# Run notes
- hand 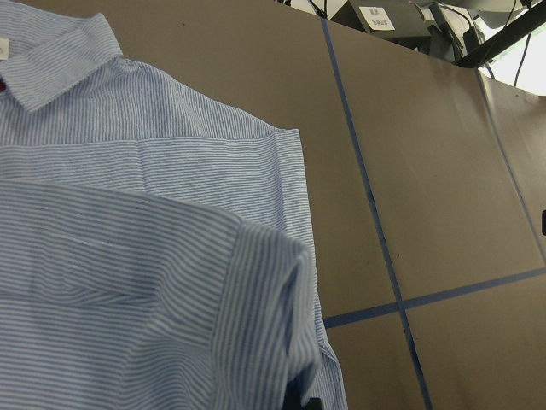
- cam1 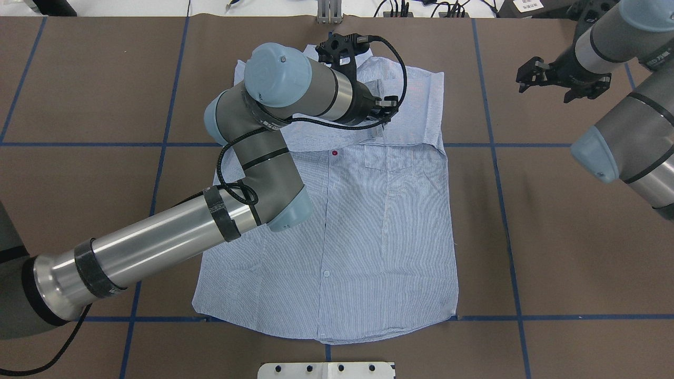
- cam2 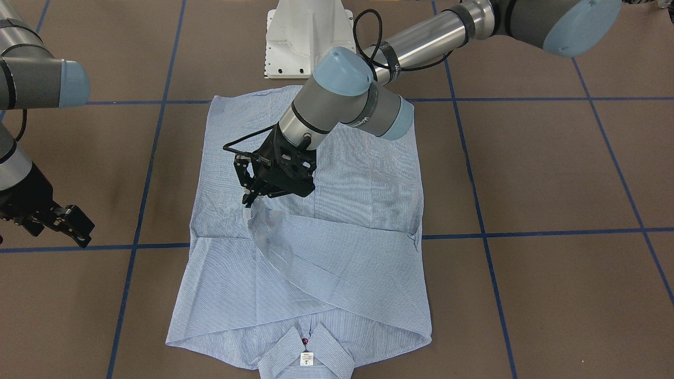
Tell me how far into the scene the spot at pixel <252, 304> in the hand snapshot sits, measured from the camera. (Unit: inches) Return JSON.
{"result_in": 7.4}
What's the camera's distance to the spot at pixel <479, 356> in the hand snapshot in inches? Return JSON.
{"result_in": 19.3}
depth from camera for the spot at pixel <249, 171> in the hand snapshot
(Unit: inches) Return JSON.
{"result_in": 15.2}
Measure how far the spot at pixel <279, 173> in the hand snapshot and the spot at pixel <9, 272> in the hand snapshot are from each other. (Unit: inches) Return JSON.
{"result_in": 9.4}
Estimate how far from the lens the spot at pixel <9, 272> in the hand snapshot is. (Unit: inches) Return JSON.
{"result_in": 9.2}
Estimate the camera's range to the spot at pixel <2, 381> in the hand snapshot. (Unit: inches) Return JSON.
{"result_in": 8.9}
